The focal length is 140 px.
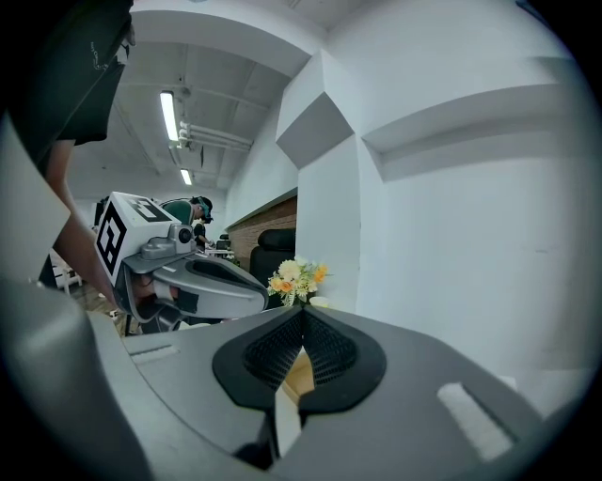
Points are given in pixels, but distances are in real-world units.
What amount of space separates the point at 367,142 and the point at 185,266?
2.209 ft

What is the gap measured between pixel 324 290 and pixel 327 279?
5.5 centimetres

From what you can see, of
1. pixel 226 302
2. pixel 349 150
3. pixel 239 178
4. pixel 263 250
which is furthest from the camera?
pixel 239 178

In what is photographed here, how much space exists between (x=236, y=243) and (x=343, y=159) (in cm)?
329.5

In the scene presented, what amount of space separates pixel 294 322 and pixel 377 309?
1.933 ft

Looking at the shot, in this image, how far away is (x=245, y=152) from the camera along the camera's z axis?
2563 mm

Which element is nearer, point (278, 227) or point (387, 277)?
point (387, 277)

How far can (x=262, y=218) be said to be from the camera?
1812 mm

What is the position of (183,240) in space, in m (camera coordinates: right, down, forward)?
(-0.131, 0.004, 0.131)

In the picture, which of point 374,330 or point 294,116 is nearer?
point 374,330

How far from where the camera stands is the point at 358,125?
0.46m

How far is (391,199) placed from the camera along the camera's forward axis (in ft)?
1.69

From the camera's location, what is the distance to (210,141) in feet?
6.86

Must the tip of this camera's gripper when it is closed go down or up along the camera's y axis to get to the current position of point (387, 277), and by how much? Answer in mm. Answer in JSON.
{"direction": "down", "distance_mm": 115}

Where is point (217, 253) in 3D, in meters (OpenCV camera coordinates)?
(-2.030, 0.401, 3.111)

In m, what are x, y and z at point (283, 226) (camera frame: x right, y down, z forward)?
(-0.177, -0.093, 1.347)

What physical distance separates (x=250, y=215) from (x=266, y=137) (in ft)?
3.64

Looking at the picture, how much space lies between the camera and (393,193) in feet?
1.66

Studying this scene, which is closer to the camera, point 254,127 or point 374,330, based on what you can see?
point 374,330

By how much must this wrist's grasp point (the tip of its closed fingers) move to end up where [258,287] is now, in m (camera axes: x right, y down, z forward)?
(-0.035, -0.004, 0.022)

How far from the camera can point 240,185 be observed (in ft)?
8.51

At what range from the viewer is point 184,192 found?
3.94 m

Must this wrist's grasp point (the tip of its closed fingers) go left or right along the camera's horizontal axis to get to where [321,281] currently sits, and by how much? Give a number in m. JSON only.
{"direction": "right", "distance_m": 0.067}

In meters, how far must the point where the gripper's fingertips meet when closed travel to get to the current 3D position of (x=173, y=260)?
0.12

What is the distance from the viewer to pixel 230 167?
137.93 inches

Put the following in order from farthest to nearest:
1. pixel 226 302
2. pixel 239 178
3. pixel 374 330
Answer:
1. pixel 239 178
2. pixel 226 302
3. pixel 374 330

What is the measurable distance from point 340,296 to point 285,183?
88.1 cm
